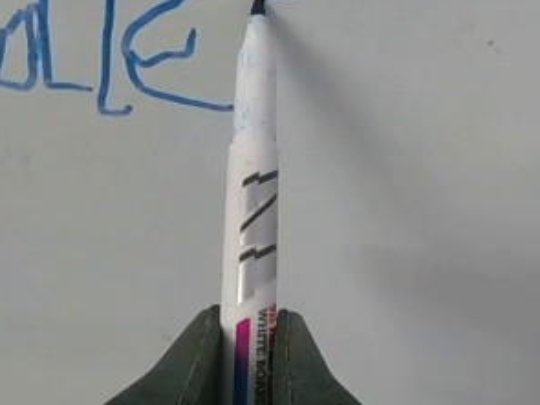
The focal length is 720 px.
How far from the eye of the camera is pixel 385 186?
18.4cm

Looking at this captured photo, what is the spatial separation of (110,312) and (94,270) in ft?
0.073

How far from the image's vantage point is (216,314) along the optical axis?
0.141m

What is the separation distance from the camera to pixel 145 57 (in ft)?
0.558

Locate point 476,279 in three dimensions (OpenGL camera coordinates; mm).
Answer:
(58, -22, -201)

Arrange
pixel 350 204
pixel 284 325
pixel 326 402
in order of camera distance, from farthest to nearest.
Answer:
pixel 350 204 > pixel 284 325 > pixel 326 402

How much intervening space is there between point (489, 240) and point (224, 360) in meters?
0.095

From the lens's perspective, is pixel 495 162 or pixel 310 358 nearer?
pixel 310 358

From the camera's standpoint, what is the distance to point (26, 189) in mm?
209

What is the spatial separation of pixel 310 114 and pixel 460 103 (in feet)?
0.114

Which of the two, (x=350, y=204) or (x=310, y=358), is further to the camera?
(x=350, y=204)

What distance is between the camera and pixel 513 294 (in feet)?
0.663

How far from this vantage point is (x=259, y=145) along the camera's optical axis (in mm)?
139

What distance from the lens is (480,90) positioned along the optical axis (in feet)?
0.524

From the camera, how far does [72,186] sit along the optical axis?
0.670 ft

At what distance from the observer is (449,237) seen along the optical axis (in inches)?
7.55

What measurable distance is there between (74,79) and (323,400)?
0.113 meters

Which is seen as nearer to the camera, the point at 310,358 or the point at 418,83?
the point at 310,358

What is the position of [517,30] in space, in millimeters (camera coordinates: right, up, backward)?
(51, 35, -149)

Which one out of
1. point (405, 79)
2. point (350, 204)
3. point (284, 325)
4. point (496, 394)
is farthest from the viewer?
point (496, 394)

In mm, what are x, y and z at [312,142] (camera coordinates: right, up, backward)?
(10, 15, -178)

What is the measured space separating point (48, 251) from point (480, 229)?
0.432ft

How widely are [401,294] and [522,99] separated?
7.3 cm
